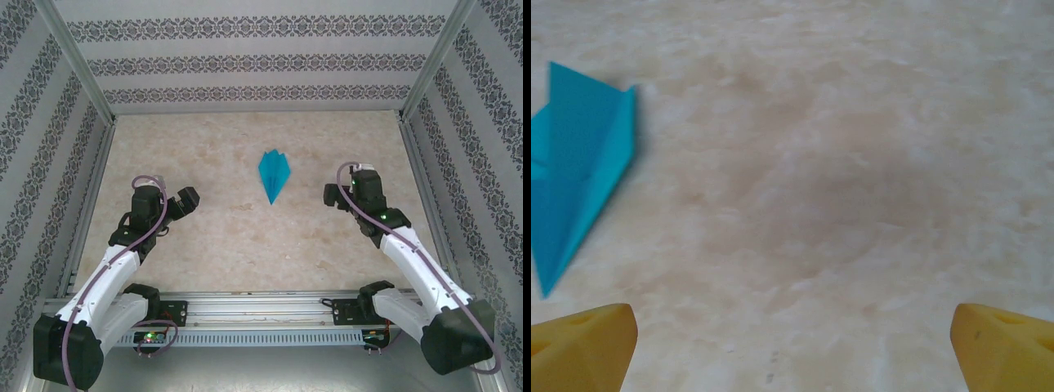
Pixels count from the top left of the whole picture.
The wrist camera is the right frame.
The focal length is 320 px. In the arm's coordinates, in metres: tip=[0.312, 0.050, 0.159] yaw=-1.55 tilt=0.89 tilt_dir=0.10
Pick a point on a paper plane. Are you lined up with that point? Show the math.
Paper plane: at (576, 163)
Where the gripper would land if it went straight down: (815, 336)
Offset right in the image ≈ -0.206 m
Offset up in the image ≈ 0.143 m
Image right, in the arm's axes = (cos(yaw), sin(yaw)) = (cos(-1.55), sin(-1.55)) = (0.021, -1.000)
Image up, in the arm's axes = (-sin(yaw), cos(yaw)) = (1.000, 0.021)
Move = offset right × image right + offset up × image up = -0.206 × (0.021, -1.000) + 0.143 × (1.000, 0.021) = (0.139, 0.209) m
Target = tip + move = (0.312, 0.050) + (0.139, 0.209) = (0.451, 0.259) m
Distance to move = √(0.139² + 0.209²) = 0.251 m
Lined up (within 0.02 m)? 0.251 ≥ 0.02, so no
